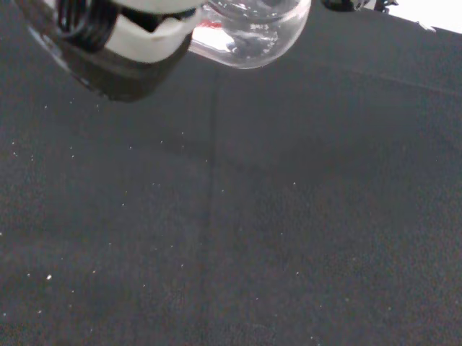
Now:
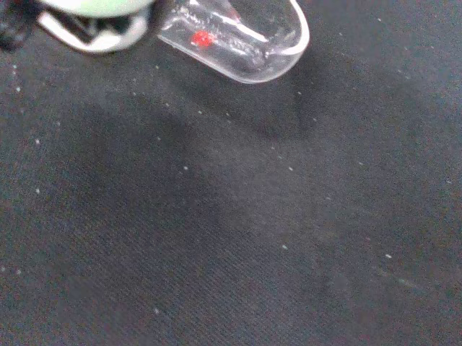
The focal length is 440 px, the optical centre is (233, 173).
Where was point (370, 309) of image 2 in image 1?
out of view
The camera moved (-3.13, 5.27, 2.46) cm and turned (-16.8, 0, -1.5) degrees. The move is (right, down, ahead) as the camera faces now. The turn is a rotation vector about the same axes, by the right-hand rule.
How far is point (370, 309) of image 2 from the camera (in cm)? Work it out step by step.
Match in image 1: out of view, so can't triangulate
Depth by eye ≈ 11.6 cm
